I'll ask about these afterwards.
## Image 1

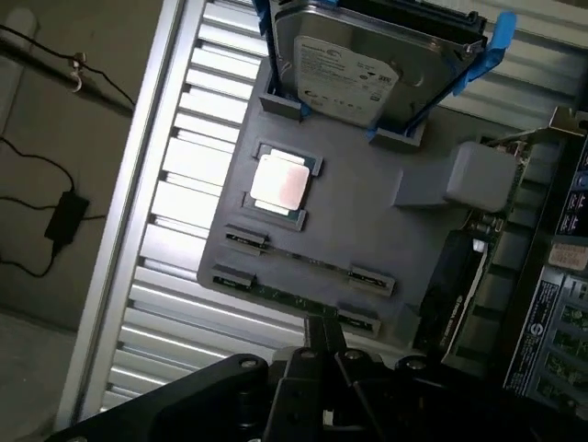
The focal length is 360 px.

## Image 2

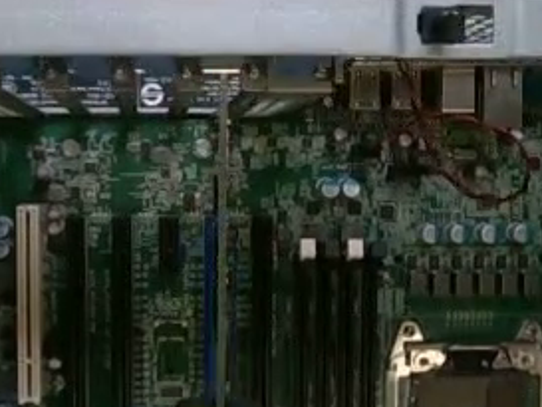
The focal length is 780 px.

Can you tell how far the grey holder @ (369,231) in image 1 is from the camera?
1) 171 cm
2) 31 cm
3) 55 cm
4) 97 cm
2
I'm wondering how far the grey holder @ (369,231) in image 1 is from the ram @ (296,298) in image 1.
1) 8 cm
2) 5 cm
1
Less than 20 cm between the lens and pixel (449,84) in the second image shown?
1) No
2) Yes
1
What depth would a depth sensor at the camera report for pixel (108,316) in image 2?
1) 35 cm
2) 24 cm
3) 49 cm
1
